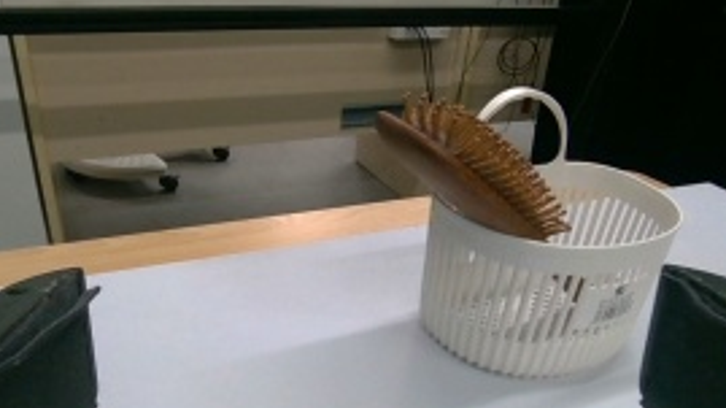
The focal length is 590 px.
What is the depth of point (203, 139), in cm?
154.8
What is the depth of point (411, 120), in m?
0.317
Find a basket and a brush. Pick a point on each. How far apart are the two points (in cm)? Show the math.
Basket: pixel (530, 301), depth ~ 34.0 cm
Brush: pixel (468, 163), depth ~ 29.8 cm
Difference in the image plane ~ 8.8 cm
Depth difference = 34.0 - 29.8 = 4.2 cm
Distance = sqrt(difference in the image plane**2 + depth difference**2) = sqrt(8.8**2 + 4.2**2) = 9.8 cm
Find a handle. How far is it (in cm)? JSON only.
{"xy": [514, 95], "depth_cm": 38.1}
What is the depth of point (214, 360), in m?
0.377
